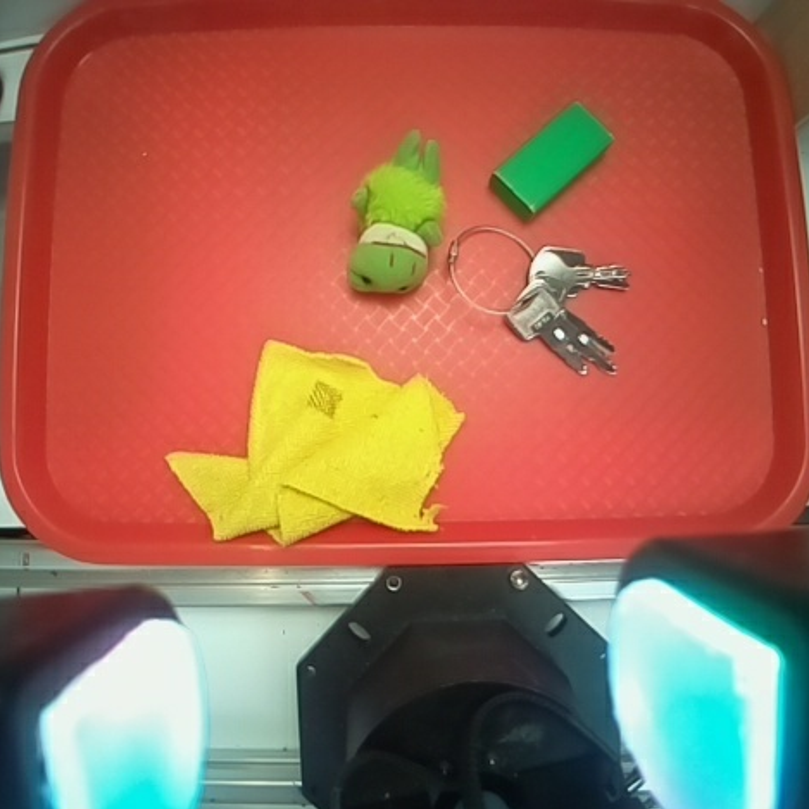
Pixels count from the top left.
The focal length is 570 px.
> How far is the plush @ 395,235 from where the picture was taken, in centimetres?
~26.3 centimetres
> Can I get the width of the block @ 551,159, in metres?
~0.030 metres
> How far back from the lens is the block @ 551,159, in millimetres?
~287 millimetres
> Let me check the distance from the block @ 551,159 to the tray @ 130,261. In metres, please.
~0.224 metres
